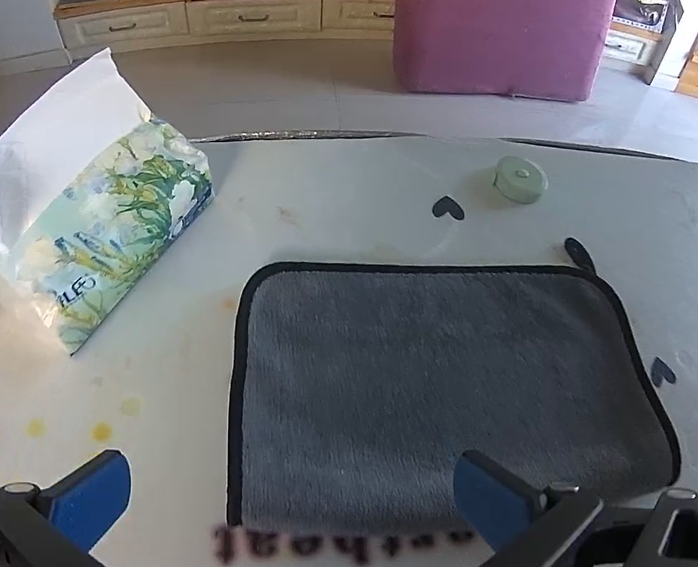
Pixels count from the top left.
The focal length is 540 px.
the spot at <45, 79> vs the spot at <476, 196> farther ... the spot at <45, 79>
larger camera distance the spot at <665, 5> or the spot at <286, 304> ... the spot at <665, 5>
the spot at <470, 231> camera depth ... 43.8 cm
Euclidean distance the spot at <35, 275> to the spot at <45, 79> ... 189.4 cm
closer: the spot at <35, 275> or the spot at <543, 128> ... the spot at <35, 275>
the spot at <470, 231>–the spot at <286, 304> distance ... 16.9 cm
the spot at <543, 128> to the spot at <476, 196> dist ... 146.6 cm
